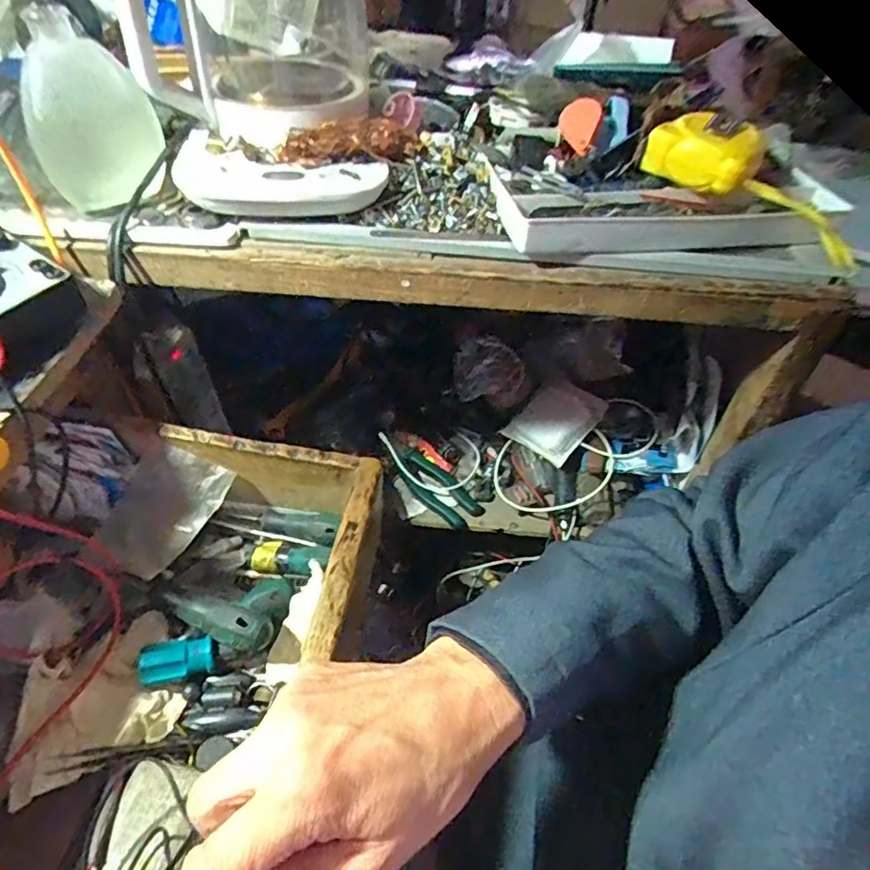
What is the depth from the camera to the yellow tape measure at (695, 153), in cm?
47.1
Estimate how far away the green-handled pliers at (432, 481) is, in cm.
78.7
